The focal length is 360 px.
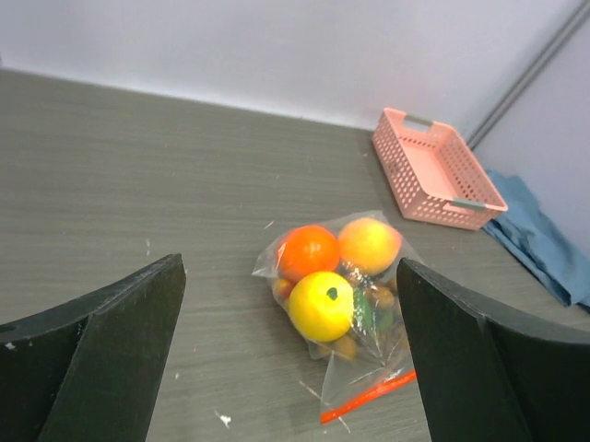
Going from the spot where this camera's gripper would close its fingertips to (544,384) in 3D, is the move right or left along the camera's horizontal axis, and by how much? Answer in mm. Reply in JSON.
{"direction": "right", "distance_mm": 45}

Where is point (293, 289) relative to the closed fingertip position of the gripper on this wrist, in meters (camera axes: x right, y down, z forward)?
(0.000, 0.061, 0.274)

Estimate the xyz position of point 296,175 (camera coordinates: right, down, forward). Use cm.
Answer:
(0.2, -9.1, 69.4)

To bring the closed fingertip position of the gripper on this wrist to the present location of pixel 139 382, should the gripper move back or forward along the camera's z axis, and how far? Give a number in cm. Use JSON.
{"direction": "back", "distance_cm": 4.5}

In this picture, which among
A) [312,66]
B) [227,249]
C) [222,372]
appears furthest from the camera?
[312,66]

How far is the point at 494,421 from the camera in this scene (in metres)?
0.08

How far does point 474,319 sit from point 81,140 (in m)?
0.63

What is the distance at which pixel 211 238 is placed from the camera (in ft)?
1.73

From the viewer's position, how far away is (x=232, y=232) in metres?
0.55

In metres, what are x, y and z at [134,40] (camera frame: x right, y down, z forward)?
(-0.295, -0.335, 0.655)

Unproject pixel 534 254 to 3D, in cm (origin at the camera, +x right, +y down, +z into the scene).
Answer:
(50.5, 6.7, 75.7)

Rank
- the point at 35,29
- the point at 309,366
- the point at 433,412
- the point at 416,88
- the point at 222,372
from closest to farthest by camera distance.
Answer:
the point at 433,412 → the point at 222,372 → the point at 309,366 → the point at 35,29 → the point at 416,88

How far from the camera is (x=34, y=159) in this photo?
1.680 feet

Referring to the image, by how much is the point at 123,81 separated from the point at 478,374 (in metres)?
0.79

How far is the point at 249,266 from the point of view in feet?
1.70

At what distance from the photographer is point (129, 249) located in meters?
0.47

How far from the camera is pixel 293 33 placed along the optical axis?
2.365 feet

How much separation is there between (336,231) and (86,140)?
420mm

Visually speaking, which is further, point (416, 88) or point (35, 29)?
point (416, 88)

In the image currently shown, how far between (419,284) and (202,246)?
428 mm

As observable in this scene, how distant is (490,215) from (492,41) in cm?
44.3

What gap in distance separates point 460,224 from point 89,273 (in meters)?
0.67

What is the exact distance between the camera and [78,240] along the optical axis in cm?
45.4

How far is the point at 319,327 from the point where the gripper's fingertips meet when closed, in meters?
0.27

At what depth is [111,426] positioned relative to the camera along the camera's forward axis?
9.0 centimetres

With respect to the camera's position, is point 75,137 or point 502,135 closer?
point 75,137

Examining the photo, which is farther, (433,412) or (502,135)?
(502,135)
